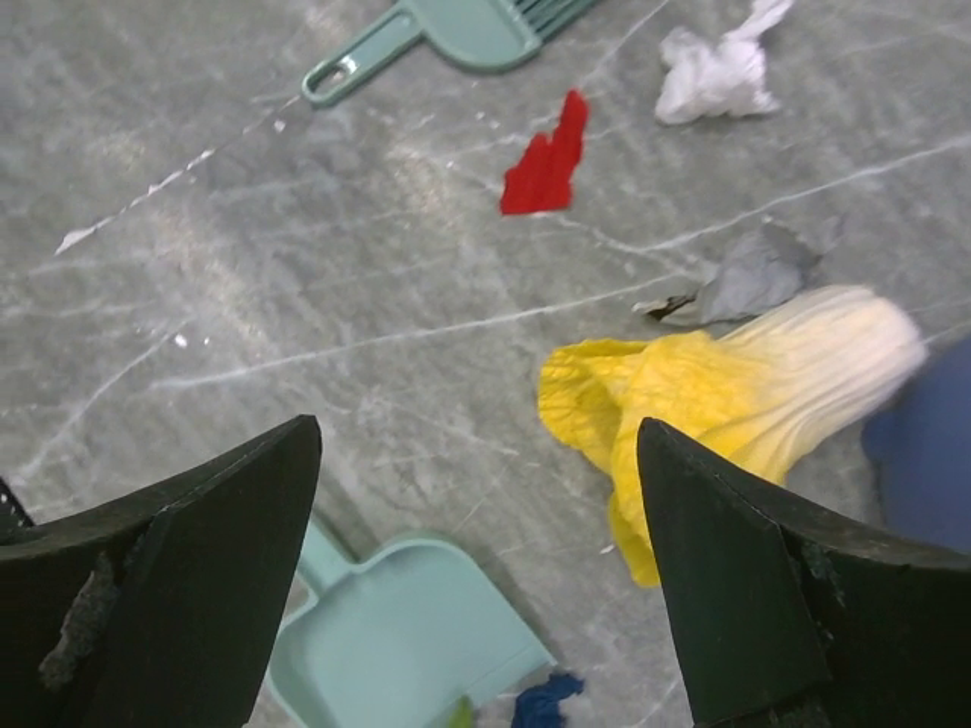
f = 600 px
<question>In a straight line, how far is the thin pale teal plastic brush at 487,37 from the fingertips? Answer in a sentence.</question>
<answer>The straight-line distance between the gripper tips and the thin pale teal plastic brush at 487,37 is 30.3 cm.</answer>
<question>Project the fingertip-to-dustpan at 402,633 vector onto the approach axis: how long is it? Answer in a sentence.</question>
<answer>Ignoring sideways offset, the dustpan at 402,633 is ahead of the fingertips along the gripper's pointing direction by 2.4 cm.</answer>
<question>What lateral correction lines the TCP up with the dustpan at 402,633? Answer in a sentence.</question>
<answer>Measured left/right from the fingertips, the dustpan at 402,633 sits 5.3 cm left.</answer>
